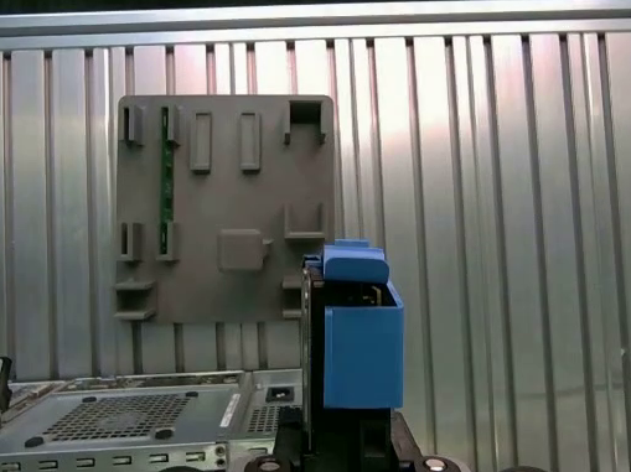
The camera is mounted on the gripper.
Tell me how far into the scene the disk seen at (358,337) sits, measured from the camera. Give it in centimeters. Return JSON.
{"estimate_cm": 12.1}
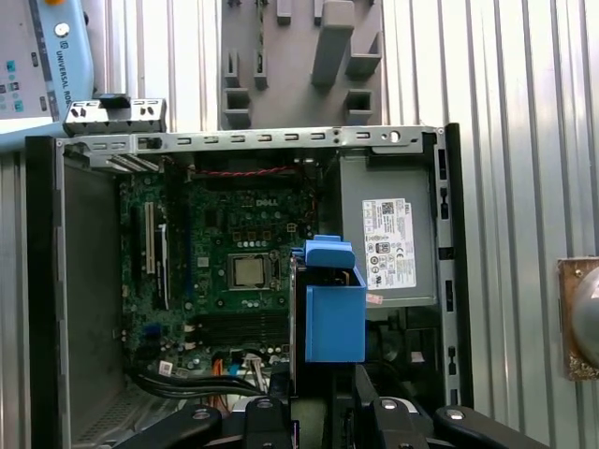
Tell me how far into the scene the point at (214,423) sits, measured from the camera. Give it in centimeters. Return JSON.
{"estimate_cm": 9.7}
